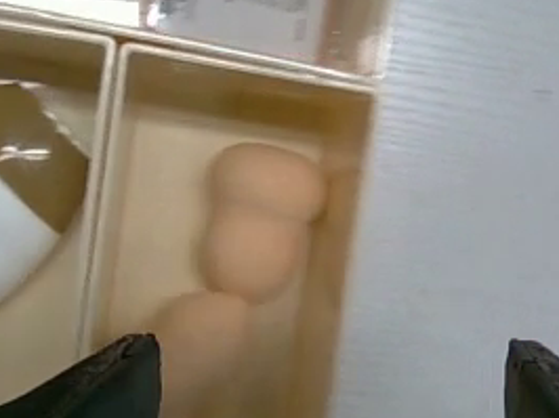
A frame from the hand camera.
Prompt: Estimate the round puff at <270, 179>'s real width, not how big it looks in the image.
Response: 2.1 centimeters

Prompt: Depth to the round puff at <270, 179>, please.
Response: 27.0 centimeters

